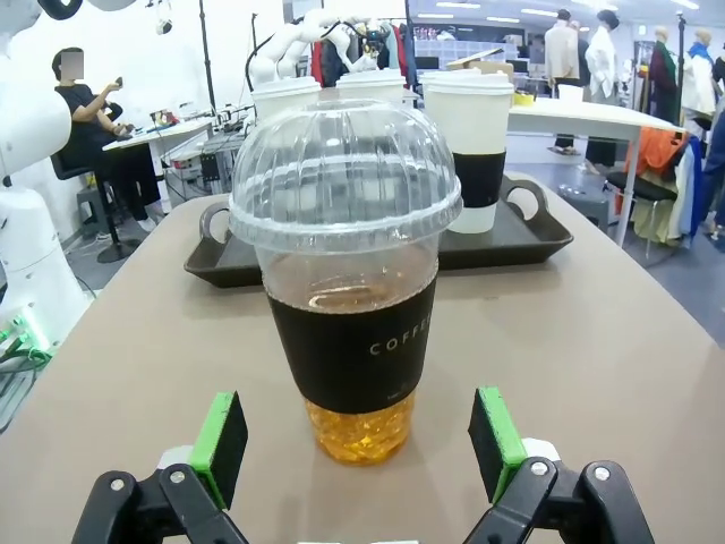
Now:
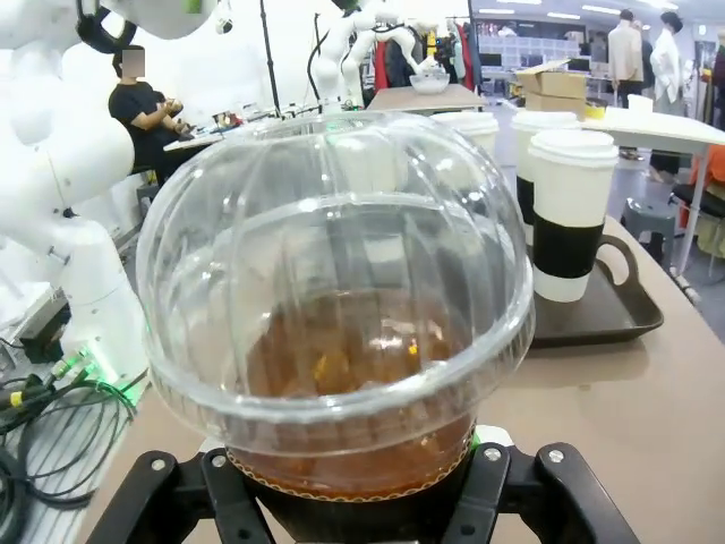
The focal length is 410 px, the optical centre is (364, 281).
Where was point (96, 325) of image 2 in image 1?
[30, 291]
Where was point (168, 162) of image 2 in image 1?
[106, 163]
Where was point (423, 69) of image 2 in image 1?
[357, 67]
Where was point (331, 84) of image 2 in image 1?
[266, 82]
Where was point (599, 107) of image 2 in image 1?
[528, 95]
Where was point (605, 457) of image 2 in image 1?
[519, 354]
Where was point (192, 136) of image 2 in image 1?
[130, 136]
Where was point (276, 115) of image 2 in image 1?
[212, 114]
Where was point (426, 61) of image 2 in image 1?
[360, 60]
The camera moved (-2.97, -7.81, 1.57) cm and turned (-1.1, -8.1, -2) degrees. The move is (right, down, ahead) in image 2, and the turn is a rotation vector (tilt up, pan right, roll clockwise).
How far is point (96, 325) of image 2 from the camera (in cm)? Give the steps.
Same point in image 1: (30, 291)
Lens distortion: too large to triangulate
Depth by eye ≈ 52.6 cm
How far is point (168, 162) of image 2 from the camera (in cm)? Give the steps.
Same point in image 1: (106, 163)
Lens distortion: too large to triangulate
Depth by eye ≈ 226.8 cm
